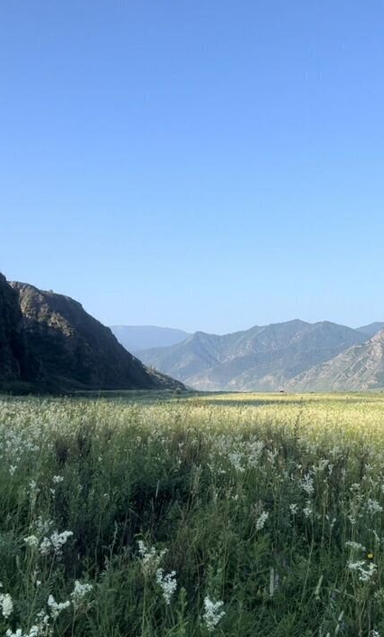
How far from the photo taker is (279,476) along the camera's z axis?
6.38 metres

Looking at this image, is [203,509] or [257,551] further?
[203,509]

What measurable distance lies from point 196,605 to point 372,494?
3.29 m

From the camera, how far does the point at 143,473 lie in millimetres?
6184

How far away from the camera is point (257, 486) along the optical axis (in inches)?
243

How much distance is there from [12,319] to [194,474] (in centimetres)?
6833

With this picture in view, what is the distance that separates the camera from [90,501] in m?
5.09

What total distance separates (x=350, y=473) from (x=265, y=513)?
2526 mm

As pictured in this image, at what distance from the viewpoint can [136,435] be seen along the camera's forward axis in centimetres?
833

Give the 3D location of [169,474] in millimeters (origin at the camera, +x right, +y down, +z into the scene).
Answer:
(-258, 1751, 6581)

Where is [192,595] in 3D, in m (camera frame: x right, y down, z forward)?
(0.00, 1.84, 3.94)

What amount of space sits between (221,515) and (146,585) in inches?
64.7

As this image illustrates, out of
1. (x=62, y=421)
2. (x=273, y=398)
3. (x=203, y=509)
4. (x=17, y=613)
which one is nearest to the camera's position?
(x=17, y=613)

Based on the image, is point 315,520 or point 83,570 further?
point 315,520

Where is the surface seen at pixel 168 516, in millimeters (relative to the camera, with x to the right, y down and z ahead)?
(-215, 1777, 5299)

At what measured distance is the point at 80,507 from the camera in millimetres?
5011

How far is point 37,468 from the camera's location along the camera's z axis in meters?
5.82

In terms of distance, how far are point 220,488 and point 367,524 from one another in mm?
1420

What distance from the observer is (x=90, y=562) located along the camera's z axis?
4.34 m

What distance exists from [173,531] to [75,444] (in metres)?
2.86

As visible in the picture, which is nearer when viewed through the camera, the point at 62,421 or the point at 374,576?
the point at 374,576

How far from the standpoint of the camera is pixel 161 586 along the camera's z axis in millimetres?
3652

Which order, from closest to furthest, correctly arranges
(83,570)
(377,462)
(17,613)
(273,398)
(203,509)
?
(17,613) → (83,570) → (203,509) → (377,462) → (273,398)
